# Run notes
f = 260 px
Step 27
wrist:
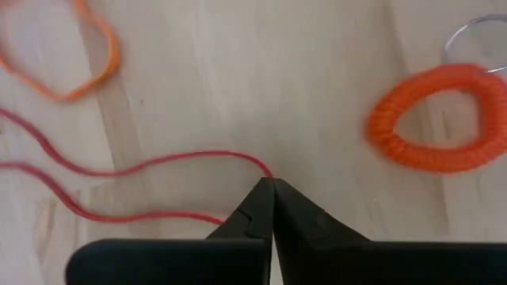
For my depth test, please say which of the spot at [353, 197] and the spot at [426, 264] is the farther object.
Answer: the spot at [353, 197]
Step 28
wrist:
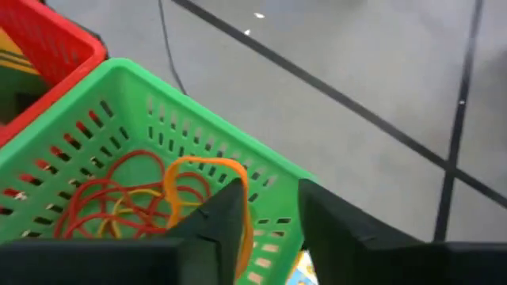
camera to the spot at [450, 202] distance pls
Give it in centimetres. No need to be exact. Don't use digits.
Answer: one hundred forty-three centimetres
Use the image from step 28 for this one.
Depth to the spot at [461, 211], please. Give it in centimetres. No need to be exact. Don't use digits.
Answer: one hundred forty-three centimetres
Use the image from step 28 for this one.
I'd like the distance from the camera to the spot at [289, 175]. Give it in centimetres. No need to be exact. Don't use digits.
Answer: eleven centimetres
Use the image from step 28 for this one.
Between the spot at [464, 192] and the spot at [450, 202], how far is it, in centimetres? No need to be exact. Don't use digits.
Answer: thirteen centimetres
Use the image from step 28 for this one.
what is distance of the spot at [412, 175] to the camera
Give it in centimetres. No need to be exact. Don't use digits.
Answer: one hundred forty-four centimetres
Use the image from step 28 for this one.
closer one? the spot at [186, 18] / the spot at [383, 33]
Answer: the spot at [186, 18]
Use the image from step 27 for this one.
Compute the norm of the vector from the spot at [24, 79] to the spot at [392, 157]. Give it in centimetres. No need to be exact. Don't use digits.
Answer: seventeen centimetres
